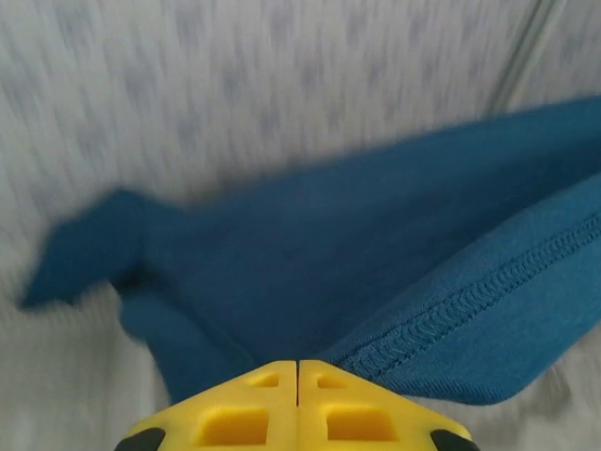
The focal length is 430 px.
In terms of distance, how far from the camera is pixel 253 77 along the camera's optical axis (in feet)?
1.77

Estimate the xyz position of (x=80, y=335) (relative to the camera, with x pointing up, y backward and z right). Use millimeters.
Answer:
(-139, -529, -278)

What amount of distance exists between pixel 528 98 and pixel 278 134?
492mm

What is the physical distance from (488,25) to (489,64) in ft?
0.26

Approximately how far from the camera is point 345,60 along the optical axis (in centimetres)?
59.8

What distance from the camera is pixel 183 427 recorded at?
64 millimetres

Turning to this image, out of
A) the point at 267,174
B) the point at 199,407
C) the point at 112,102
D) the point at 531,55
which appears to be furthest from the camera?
the point at 531,55

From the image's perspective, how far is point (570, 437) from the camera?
1.738 ft

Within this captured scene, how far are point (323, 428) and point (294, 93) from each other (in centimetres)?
56.4

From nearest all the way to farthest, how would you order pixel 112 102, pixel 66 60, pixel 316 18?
pixel 66 60 → pixel 112 102 → pixel 316 18

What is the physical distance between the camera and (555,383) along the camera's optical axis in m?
0.59

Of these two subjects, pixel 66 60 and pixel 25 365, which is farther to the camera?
pixel 25 365

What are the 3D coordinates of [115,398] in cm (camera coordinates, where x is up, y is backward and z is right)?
(-19.7, -47.5, -21.0)

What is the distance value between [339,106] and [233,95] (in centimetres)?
17.6

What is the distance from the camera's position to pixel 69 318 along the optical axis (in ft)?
1.79

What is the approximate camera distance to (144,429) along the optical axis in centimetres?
6.3

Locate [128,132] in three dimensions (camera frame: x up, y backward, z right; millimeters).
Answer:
(110, -499, -204)

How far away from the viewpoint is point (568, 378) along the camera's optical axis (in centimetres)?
60.0

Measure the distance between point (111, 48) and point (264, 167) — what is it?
26.7cm

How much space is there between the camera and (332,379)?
0.08 metres

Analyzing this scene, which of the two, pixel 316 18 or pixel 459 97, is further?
pixel 459 97

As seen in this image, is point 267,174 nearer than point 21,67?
No

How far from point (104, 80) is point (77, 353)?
0.32 metres
